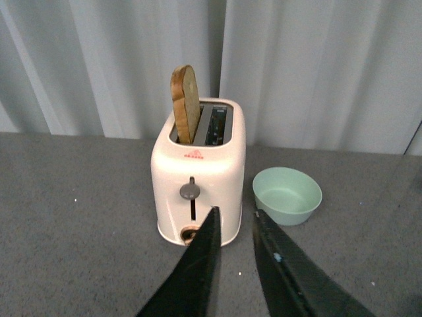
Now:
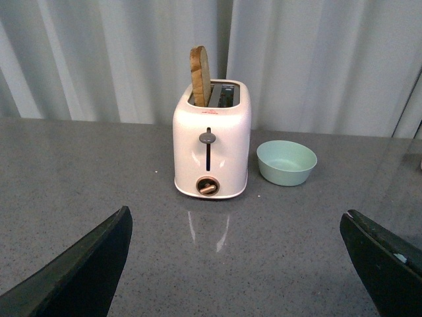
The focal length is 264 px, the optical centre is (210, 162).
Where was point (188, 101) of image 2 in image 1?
[170, 136]
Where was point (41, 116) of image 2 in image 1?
[17, 129]
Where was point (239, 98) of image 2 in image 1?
[231, 130]
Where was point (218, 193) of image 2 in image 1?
hidden
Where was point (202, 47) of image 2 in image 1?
[187, 68]
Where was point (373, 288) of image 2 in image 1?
on the gripper
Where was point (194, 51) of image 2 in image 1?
[176, 76]
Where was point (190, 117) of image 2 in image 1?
[171, 163]
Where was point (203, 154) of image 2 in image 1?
[187, 203]
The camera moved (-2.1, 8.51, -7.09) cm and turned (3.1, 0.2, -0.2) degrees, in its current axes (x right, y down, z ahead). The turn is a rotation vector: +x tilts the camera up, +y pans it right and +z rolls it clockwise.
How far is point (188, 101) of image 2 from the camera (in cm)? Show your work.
Match in image 1: (170, 136)
Lens distortion: small
With the camera's turn undone = (170, 136) rotated by (-3.1, -0.2, 0.2) degrees = (169, 150)
Disparity in y = 150 - 101 = 49 px
Pixels from centre = 150 - 162 = -12 px
Depth = (focal length · move down - pixels from centre · move ahead) / disparity = (264 · 8.51 - (-12) · (-7.09)) / 49 = (2246.64 - 85.08) / 49 = 2161.56 / 49 = 44.1 cm
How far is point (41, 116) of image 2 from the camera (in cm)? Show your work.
Match in image 1: (17, 129)
Lens distortion: small
With the camera's turn undone = (17, 129) rotated by (-3.1, -0.2, 0.2) degrees = (17, 143)
Disparity in y = 143 - 116 = 27 px
Pixels from centre = 143 - 162 = -19 px
Depth = (focal length · move down - pixels from centre · move ahead) / disparity = (264 · 8.51 - (-19) · (-7.09)) / 27 = (2246.64 - 134.71) / 27 = 2111.93 / 27 = 78.2 cm
